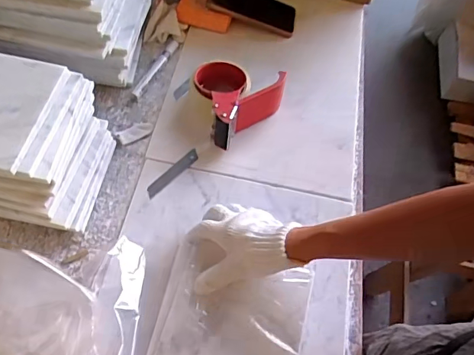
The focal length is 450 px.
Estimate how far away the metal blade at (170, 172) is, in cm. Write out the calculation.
Edges: (147, 194), (197, 152)
Actual size: about 9.2 cm
Apparent size = sqrt((197 - 147)^2 + (194 - 152)^2) = 65 px
Distance = focal length * actual size / apparent size = 450 * 9.2 / 65 = 63.7 cm
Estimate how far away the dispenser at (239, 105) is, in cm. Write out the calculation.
Edges: (192, 85), (285, 85)
Actual size: about 13.7 cm
Apparent size = 285 - 192 = 93 px
Distance = focal length * actual size / apparent size = 450 * 13.7 / 93 = 66.3 cm
